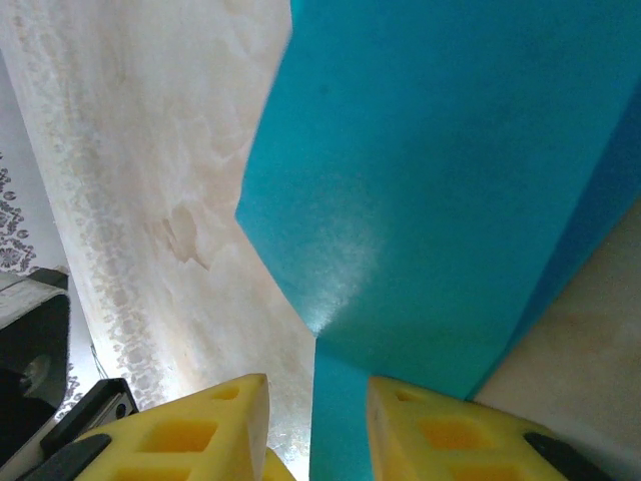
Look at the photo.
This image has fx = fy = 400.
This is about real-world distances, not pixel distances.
Distance (point (201, 141), point (157, 313)): 15.2 cm
depth of point (409, 411): 7.1 cm
farther of point (201, 141) and point (130, 148): point (130, 148)
viewer distance to point (476, 291): 6.4 cm
point (157, 313) camera range: 24.8 cm
point (250, 306) z distance from camera: 14.0 cm
3D distance between point (409, 411) and point (476, 291): 2.6 cm
